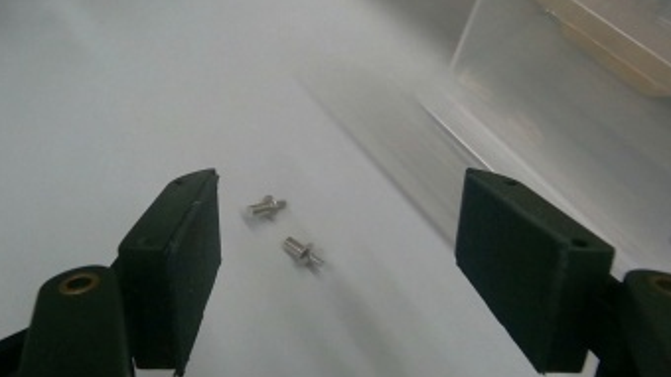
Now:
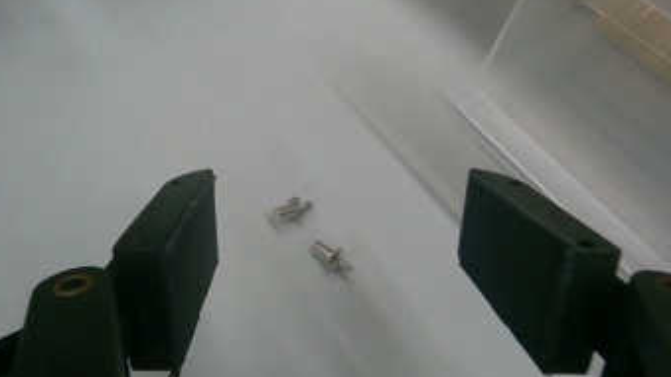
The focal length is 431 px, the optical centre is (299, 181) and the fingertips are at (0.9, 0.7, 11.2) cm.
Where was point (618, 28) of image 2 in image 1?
[582, 36]
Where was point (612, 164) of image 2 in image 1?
[577, 164]
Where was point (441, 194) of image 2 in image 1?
[410, 192]
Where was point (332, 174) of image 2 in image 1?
[305, 174]
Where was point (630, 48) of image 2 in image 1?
[593, 53]
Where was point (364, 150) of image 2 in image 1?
[337, 151]
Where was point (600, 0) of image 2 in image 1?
[562, 9]
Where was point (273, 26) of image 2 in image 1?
[252, 34]
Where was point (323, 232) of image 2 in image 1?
[295, 229]
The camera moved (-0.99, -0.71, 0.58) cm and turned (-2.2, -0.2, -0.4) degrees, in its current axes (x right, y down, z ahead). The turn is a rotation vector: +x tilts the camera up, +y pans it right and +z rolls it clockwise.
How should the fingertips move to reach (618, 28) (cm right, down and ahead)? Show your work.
Same point in image 1: (582, 36)
Lens distortion: small
With the camera's turn undone = (582, 36) rotated by (2.2, 0.2, 0.4) degrees = (589, 19)
Disparity in x = 589 - 618 = -29 px
Pixels from centre = 589 - 299 = 290 px
Depth = (focal length * move right - pixels from centre * move ahead) / disparity = (431 * (-0.99) - 290 * 0.58) / (-29) = (-426.69 - 168.2) / (-29) = -594.89 / (-29) = 20.5 cm
Right of the camera: about 15.4 cm
Down from the camera: about -7.3 cm
From the fingertips = (right, down, depth) - fingertips = (15.4, -7.3, 20.5) - (0.9, 0.7, 11.2) = (14.5, -8.0, 9.3) cm
Would the fingertips close on that exact spot? no
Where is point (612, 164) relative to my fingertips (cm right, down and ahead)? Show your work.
Same point in image 1: (577, 164)
Lens distortion: small
With the camera's turn undone = (577, 164) rotated by (2.2, 0.2, 0.4) degrees = (580, 149)
Disparity in x = 580 - 612 = -32 px
Pixels from centre = 580 - 299 = 281 px
Depth = (focal length * move right - pixels from centre * move ahead) / disparity = (431 * (-0.99) - 281 * 0.58) / (-32) = (-426.69 - 162.98) / (-32) = -589.67 / (-32) = 18.4 cm
Right of the camera: about 13.6 cm
Down from the camera: about -0.7 cm
From the fingertips = (right, down, depth) - fingertips = (13.6, -0.7, 18.4) - (0.9, 0.7, 11.2) = (12.7, -1.4, 7.2) cm
Would the fingertips close on that exact spot? no
